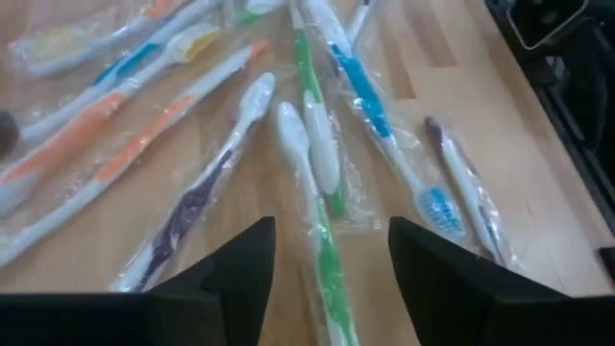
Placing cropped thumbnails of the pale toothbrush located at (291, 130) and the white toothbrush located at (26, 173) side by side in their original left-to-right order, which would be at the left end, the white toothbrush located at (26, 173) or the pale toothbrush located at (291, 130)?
the white toothbrush
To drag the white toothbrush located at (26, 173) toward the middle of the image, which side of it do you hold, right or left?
right
